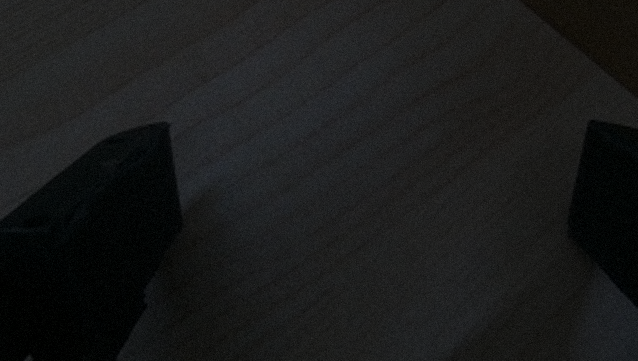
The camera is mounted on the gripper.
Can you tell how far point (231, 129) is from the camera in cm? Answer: Approx. 10.9 cm.
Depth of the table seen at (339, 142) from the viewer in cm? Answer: Approx. 10.6 cm.
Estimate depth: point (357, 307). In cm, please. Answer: Approx. 9.3 cm.
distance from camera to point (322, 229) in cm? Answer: Approx. 9.9 cm.
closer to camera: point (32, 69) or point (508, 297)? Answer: Point (508, 297).
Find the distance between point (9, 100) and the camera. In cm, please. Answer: Approx. 11.3 cm.
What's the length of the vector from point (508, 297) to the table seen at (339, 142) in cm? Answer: Approx. 4.7 cm.
